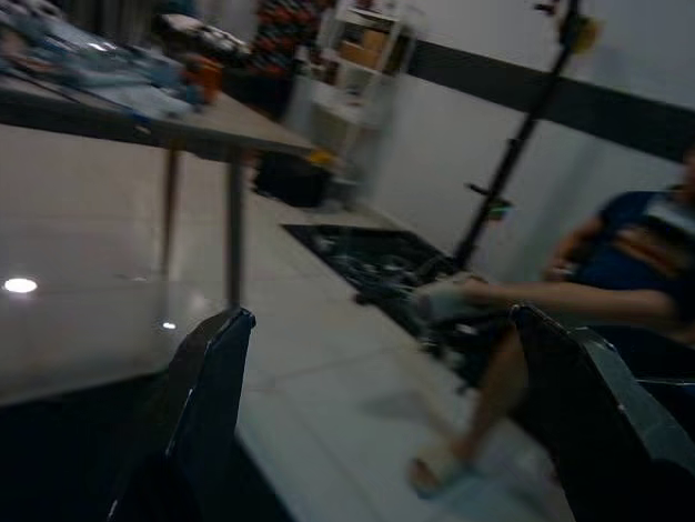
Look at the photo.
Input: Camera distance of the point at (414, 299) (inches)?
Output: 45.5 inches.
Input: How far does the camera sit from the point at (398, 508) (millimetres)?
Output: 1010 millimetres.
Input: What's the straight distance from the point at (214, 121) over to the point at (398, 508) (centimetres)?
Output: 91.9 centimetres.
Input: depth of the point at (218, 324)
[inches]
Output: 3.6 inches.
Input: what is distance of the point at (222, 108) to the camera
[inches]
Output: 41.2 inches.
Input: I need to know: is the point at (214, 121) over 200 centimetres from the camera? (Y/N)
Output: N.
